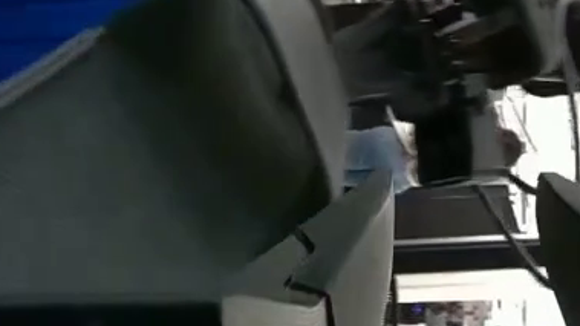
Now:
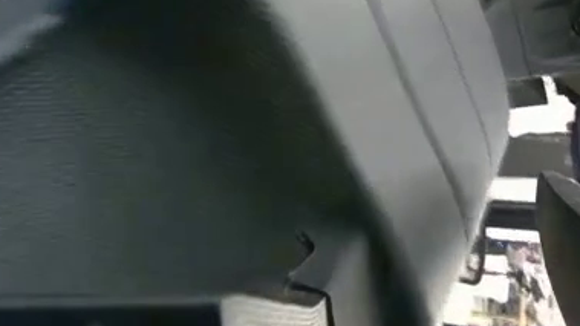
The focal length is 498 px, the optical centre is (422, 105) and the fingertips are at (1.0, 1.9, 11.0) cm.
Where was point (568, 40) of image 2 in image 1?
[388, 72]
